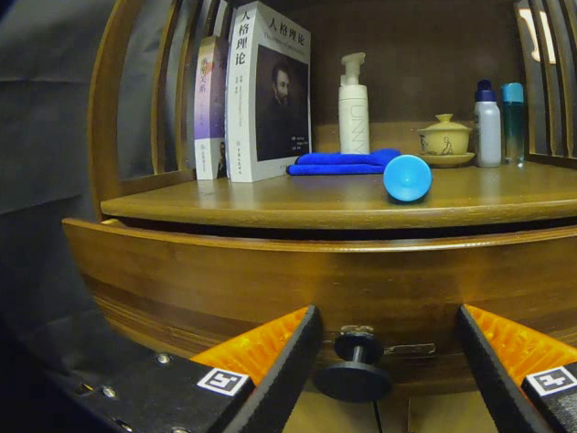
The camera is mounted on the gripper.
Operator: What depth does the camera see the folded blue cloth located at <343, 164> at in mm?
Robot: 382 mm
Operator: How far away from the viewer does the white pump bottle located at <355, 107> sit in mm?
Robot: 397 mm
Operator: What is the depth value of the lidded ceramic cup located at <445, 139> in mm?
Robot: 344 mm
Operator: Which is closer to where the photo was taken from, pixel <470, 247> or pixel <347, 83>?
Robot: Pixel <470, 247>
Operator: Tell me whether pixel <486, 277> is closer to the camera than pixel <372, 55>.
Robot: Yes
